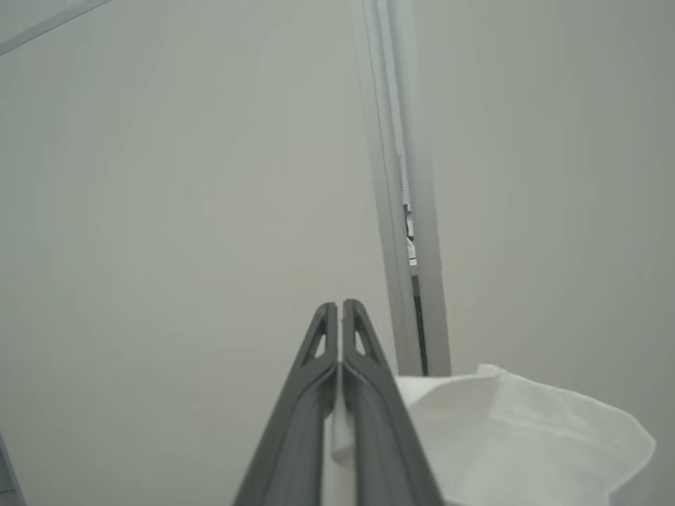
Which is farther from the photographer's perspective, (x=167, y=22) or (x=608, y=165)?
(x=167, y=22)

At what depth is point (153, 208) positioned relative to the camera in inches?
19.93

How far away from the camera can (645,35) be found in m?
0.36

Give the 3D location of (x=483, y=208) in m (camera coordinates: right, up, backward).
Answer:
(0.177, 0.054, -0.428)

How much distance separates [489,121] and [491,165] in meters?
0.05

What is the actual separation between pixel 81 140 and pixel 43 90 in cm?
9.6

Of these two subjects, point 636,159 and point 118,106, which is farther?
point 118,106

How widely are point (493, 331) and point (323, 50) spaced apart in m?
0.41

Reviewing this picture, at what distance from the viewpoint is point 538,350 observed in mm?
434

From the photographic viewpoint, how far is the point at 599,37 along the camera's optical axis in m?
0.38

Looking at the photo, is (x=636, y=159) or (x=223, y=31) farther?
(x=223, y=31)

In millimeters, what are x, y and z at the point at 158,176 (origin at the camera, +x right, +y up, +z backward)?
(-254, 109, -499)

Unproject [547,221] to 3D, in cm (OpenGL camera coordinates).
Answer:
(25.4, 3.8, -42.3)

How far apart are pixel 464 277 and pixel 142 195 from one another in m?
0.46

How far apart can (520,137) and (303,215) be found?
0.28m

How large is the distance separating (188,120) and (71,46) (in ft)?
0.70

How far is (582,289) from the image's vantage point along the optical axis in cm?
41.3

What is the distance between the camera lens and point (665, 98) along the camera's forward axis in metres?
0.37

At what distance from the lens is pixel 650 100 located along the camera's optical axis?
1.218ft

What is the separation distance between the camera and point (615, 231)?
0.40m

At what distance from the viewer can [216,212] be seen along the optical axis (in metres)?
0.49
